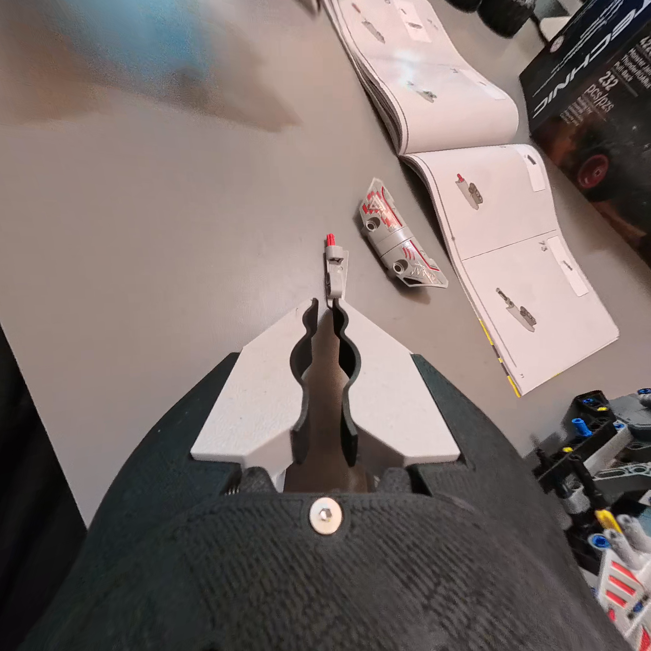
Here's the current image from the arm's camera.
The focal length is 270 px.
Please compute the straight-line distance between the spot at [518, 408] and the partly built model located at [606, 475]. I need it in cm. -> 4.8
Is the partly built model located at [606, 475] farther from the camera than the dark set box located at [598, 105], or is it the other way around? -> dark set box
Please tell me the depth of the red pin located at [331, 240] as seen from the camera. I need it in cm. -> 16.6
